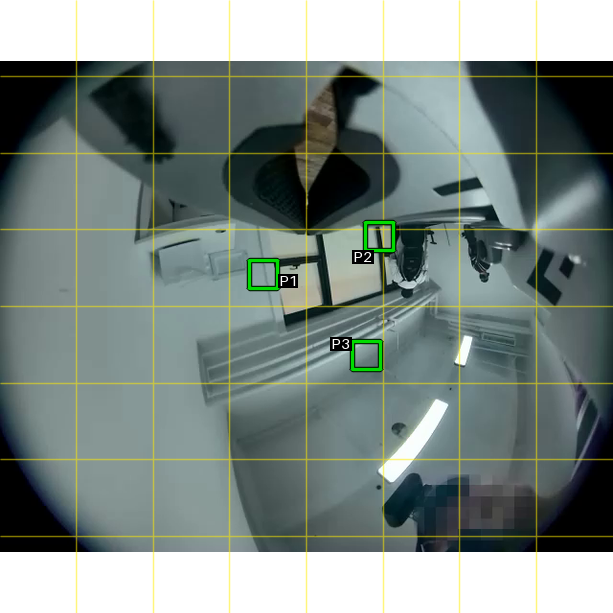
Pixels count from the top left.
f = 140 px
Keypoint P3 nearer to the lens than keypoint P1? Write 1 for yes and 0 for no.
0
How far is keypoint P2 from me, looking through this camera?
9.5 feet
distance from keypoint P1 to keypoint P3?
7.3 feet
